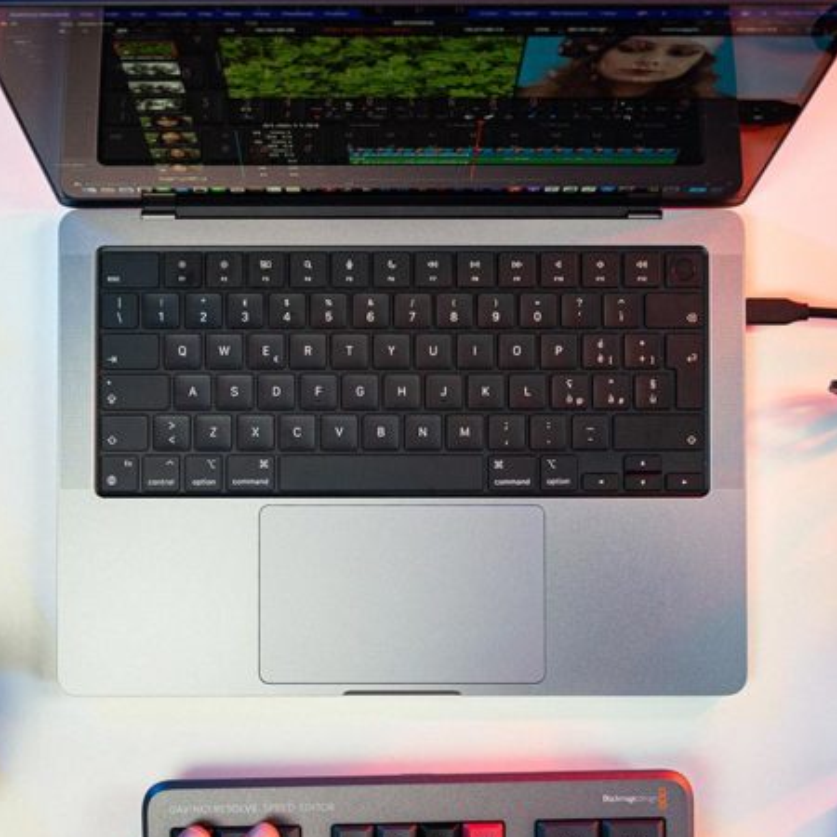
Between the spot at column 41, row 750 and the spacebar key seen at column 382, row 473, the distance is 8 inches.
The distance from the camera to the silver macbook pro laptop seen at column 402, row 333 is 22 inches.
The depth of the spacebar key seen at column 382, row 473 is 22 inches.
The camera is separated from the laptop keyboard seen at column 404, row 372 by 22 inches.
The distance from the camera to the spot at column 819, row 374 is 23 inches.
